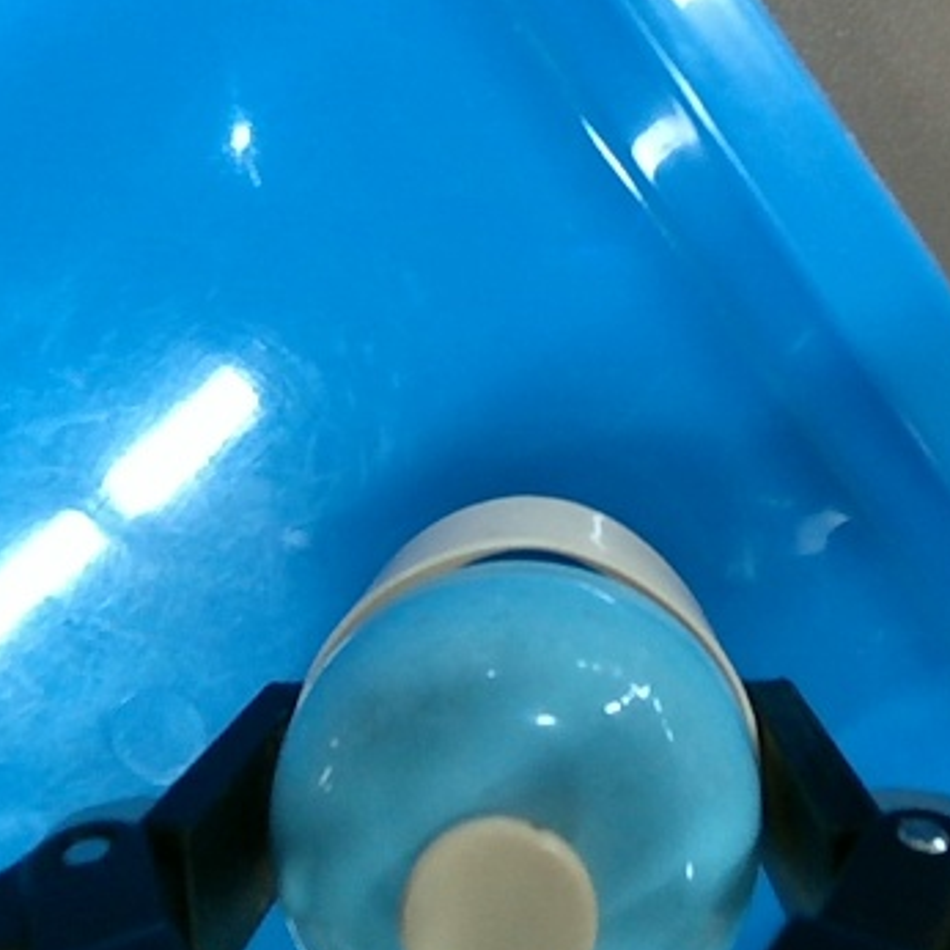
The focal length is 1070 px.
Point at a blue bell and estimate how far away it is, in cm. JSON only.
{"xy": [512, 759], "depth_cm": 11.0}
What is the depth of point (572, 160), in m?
0.157
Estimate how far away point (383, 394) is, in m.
0.162
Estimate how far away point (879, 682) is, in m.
0.165
